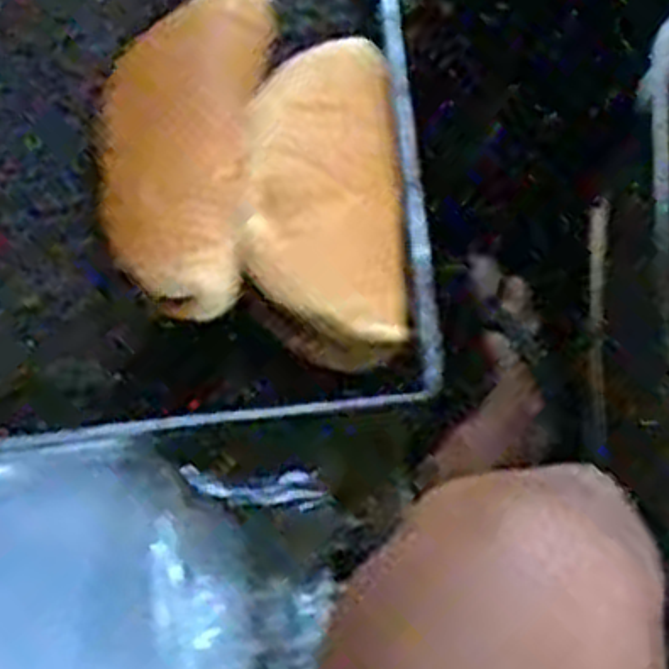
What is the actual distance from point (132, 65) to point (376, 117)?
0.111 m

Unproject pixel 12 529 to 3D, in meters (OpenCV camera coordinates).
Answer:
(-0.127, 0.076, 0.497)

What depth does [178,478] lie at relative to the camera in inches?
20.11

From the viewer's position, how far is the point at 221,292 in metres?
0.504

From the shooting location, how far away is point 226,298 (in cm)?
50.6

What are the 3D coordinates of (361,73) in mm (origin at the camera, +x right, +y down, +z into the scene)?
(12, -119, 554)

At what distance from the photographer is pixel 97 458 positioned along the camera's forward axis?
19.71 inches

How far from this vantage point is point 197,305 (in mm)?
500

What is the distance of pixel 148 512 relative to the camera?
50.7 centimetres

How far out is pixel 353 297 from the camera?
532mm

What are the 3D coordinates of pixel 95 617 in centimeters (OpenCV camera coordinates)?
(-9.5, 11.1, 50.2)

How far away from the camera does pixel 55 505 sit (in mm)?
499

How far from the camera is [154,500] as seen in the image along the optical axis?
0.507 meters

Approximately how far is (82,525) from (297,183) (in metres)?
0.165
